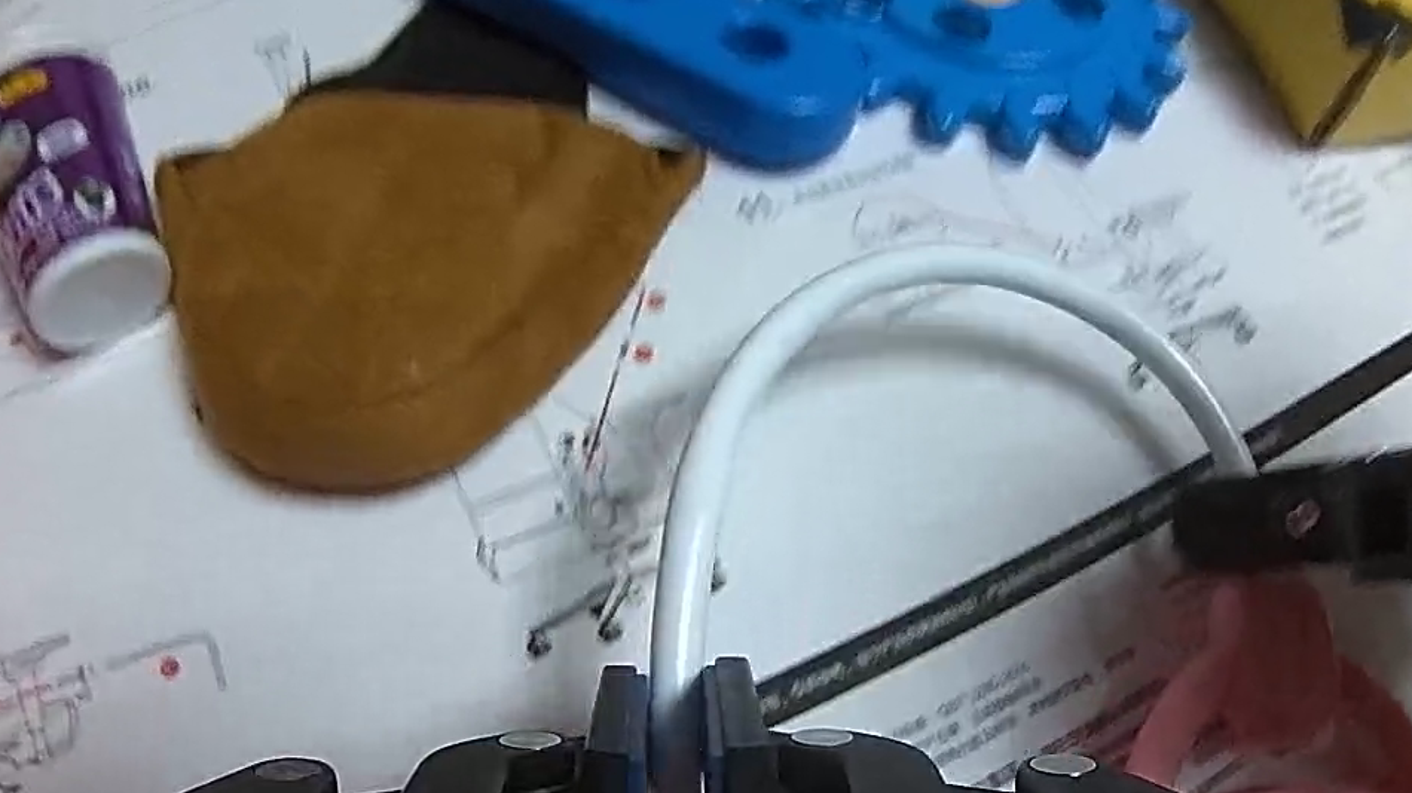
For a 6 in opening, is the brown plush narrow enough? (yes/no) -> Yes
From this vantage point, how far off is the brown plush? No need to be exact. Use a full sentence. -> The photo places the brown plush at a depth of 8 in.
